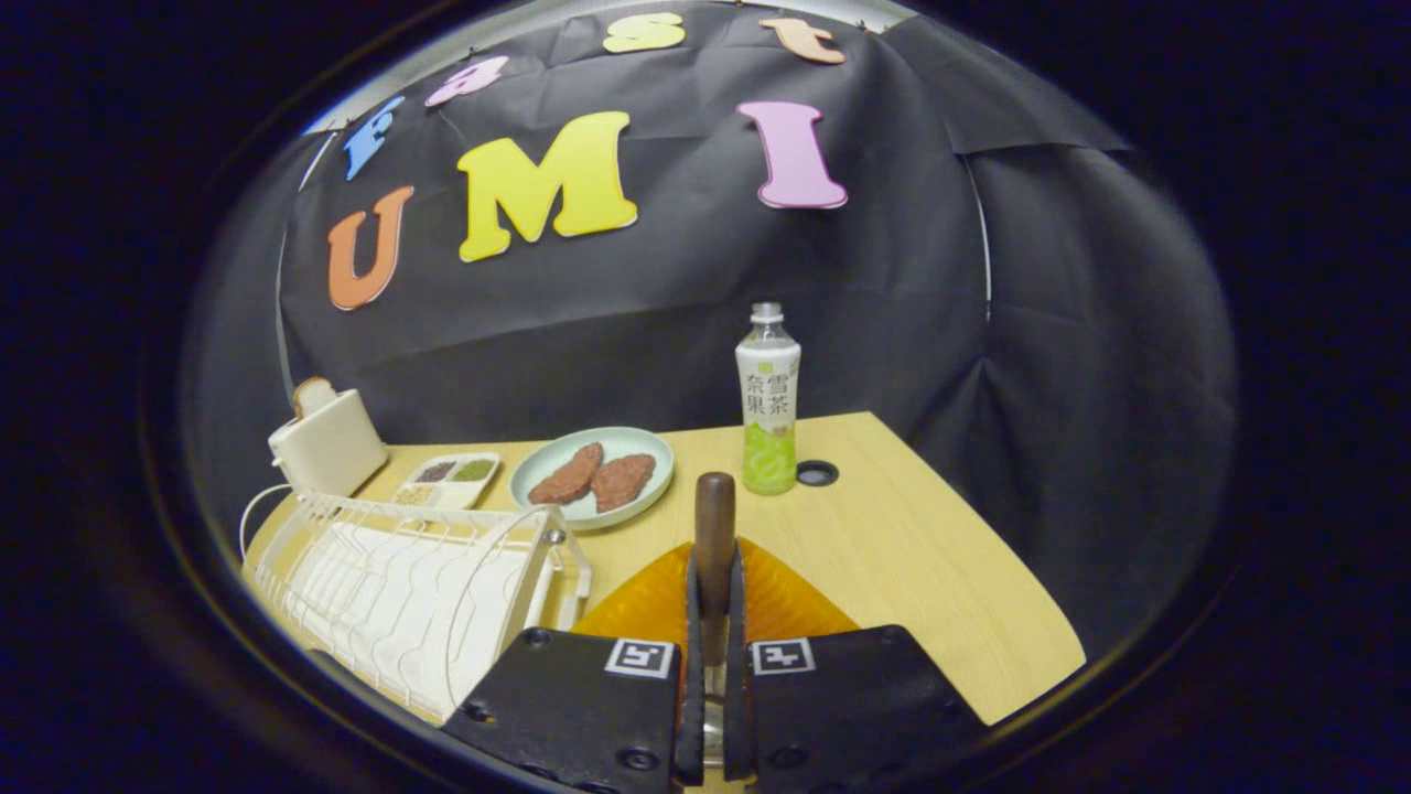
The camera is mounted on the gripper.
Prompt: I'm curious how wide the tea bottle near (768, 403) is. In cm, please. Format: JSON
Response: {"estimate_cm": 4.8}

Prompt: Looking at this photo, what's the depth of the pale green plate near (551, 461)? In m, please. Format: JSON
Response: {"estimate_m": 0.436}

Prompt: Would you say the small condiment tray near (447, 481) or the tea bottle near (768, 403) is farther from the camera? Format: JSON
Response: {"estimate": "small condiment tray"}

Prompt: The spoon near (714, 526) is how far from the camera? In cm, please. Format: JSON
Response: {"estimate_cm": 11.9}

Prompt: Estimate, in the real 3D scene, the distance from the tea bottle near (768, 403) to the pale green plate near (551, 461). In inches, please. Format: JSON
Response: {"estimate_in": 12.1}

